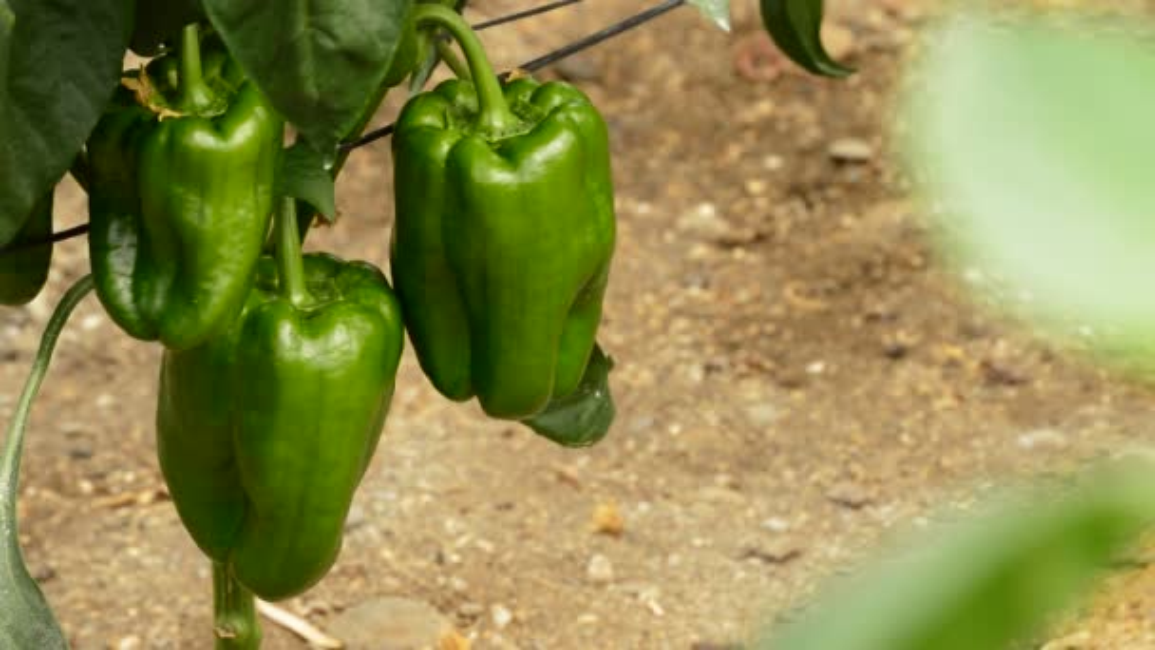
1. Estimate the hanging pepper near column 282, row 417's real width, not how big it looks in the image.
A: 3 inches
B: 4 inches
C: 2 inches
A
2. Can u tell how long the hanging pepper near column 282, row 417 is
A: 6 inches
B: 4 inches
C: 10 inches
B
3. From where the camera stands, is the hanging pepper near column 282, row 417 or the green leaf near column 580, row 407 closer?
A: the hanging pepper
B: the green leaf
A
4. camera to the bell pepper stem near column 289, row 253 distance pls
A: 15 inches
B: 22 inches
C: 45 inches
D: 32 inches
D
